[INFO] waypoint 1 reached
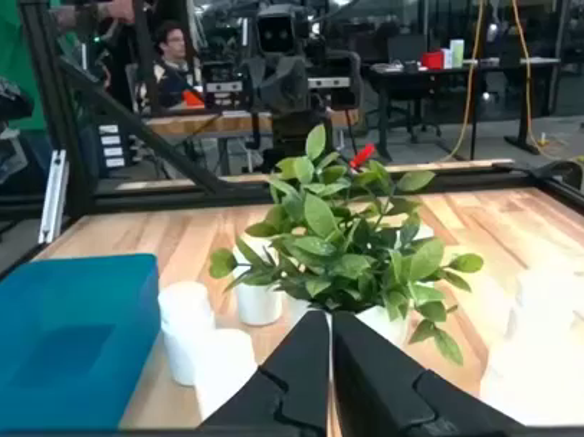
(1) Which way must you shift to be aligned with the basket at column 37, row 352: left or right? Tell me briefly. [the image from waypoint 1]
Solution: Confirmed: left.
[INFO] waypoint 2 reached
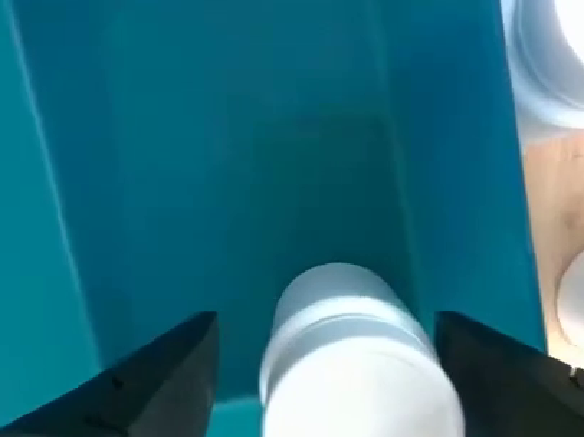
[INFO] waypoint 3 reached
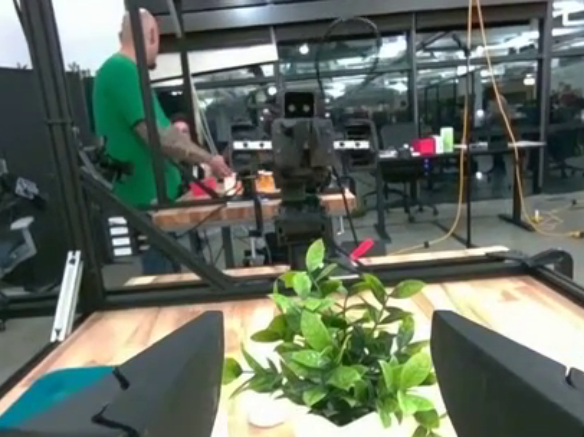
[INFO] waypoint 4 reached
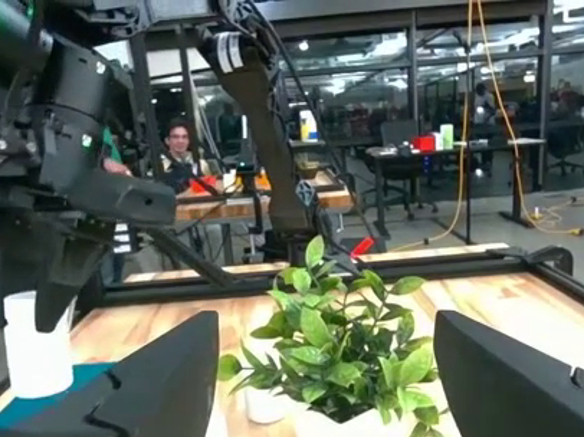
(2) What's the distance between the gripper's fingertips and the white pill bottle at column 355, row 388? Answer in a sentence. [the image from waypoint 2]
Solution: The gap is 29 mm.
